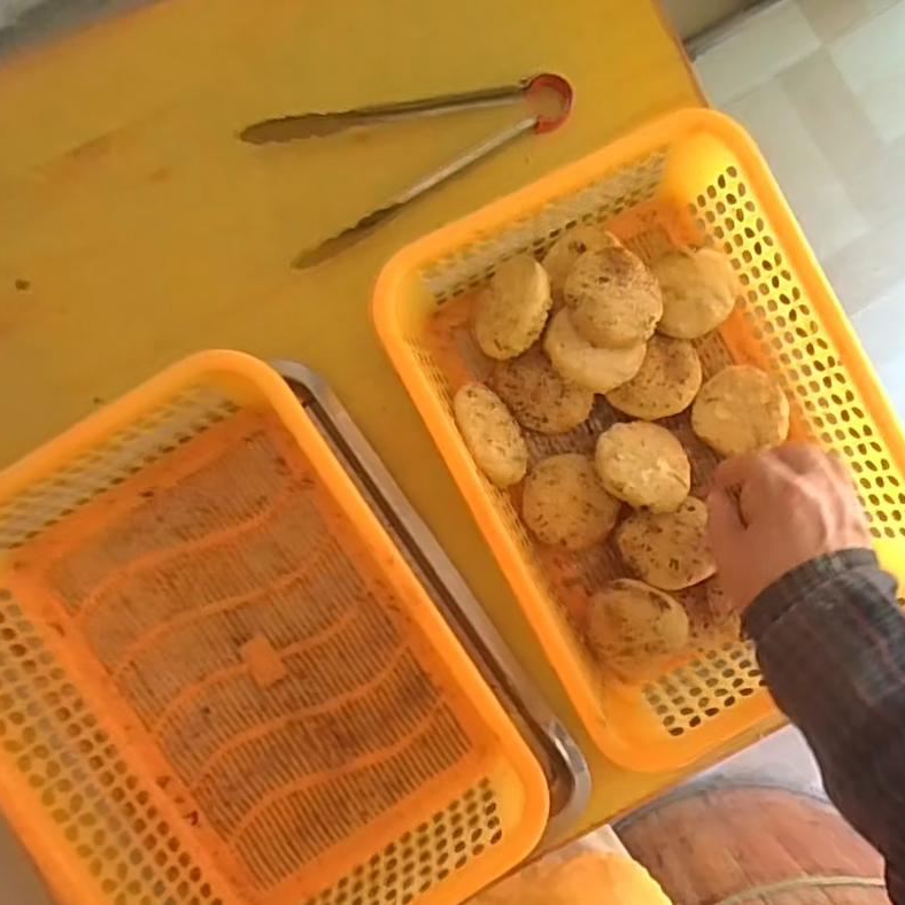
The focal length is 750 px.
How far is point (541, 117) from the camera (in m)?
0.51
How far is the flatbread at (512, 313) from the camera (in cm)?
49.6
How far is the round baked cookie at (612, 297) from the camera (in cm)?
47.9
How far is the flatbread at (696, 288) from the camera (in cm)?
51.5
